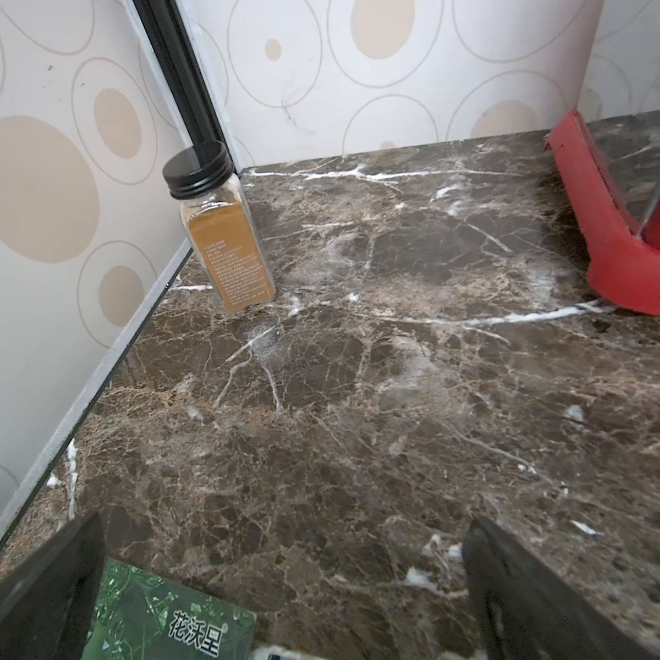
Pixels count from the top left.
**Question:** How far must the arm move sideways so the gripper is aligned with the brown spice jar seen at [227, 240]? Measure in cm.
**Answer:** 3.4 cm to the left

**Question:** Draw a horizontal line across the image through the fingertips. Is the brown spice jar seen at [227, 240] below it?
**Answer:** no

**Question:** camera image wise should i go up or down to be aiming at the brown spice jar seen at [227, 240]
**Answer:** up

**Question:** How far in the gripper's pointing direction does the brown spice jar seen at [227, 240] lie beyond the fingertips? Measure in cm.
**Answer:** around 18.1 cm

